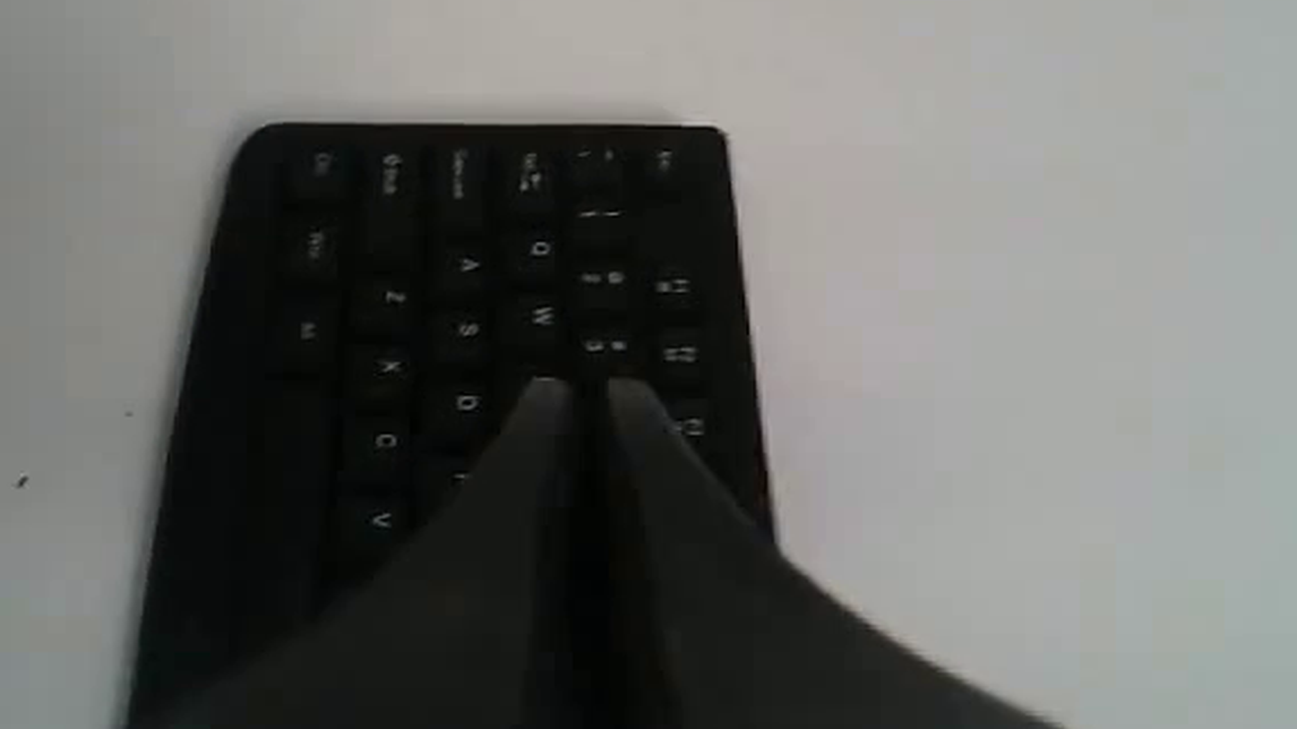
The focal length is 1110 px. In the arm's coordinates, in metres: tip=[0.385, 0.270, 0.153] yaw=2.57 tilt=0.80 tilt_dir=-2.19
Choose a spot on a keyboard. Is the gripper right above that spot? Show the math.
Keyboard: pixel (444, 277)
Where the gripper would land: (524, 639)
Error right in the picture ≈ -0.023 m
Error up in the picture ≈ 0.085 m
Picture right, in the arm's axes = (cos(yaw), sin(yaw)) = (cos(2.57), sin(2.57)) = (-0.841, 0.541)
Picture up, in the arm's axes = (-sin(yaw), cos(yaw)) = (-0.541, -0.841)
Move = error right × picture right + error up × picture up = -0.023 × (-0.841, 0.541) + 0.085 × (-0.541, -0.841) = (-0.027, -0.084) m
Target = tip + move = (0.385, 0.270) + (-0.027, -0.084) = (0.358, 0.186) m
Length of the move = √((-0.027)² + (-0.084)²) = 0.088 m
Lined up (within 0.02 m)? 0.088 ≥ 0.02, so no
